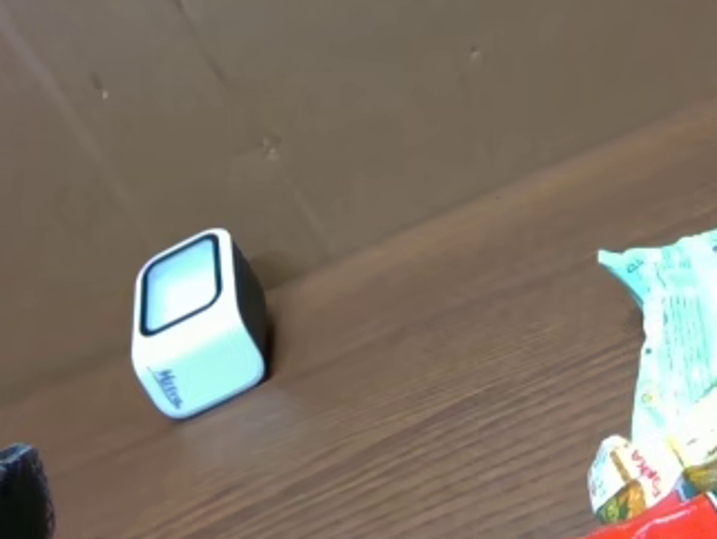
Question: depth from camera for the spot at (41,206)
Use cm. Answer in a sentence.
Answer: I'd say 69.2cm.

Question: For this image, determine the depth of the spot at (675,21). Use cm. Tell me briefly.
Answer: Somewhere near 55.8cm.

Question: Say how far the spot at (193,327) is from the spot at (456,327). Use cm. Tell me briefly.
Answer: Just about 19.8cm.

